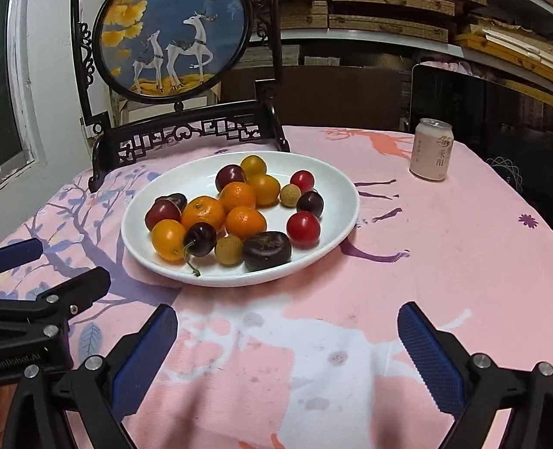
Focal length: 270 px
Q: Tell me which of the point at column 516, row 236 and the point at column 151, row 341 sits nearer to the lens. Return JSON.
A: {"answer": "point at column 151, row 341"}
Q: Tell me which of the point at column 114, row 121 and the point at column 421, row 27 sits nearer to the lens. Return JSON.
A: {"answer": "point at column 421, row 27"}
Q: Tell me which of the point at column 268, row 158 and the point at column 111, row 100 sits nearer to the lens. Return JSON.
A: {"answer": "point at column 268, row 158"}
